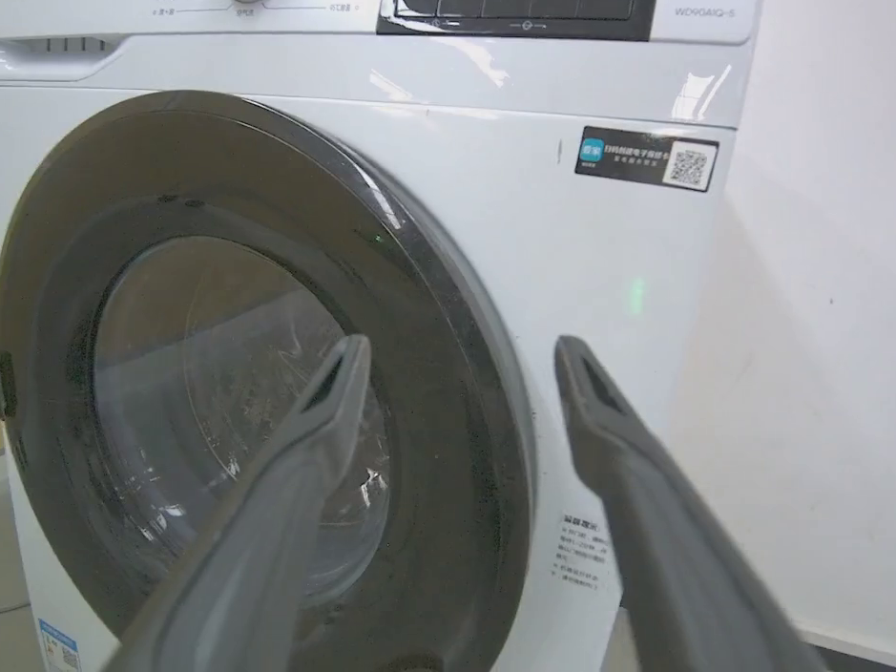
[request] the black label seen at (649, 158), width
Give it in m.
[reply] 0.024 m
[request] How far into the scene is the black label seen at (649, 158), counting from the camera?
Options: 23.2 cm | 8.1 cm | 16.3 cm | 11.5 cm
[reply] 23.2 cm
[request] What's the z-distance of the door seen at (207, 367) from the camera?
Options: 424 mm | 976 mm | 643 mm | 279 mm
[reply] 424 mm
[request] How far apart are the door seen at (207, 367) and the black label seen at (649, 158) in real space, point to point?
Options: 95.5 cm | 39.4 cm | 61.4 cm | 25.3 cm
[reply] 39.4 cm
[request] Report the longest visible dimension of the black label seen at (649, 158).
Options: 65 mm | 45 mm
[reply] 65 mm
